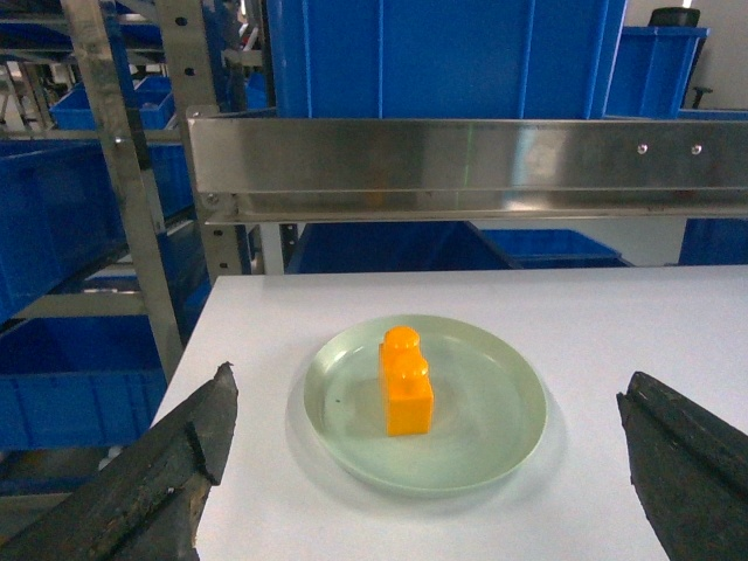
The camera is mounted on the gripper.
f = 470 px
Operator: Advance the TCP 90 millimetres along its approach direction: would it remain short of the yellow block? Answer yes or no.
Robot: yes
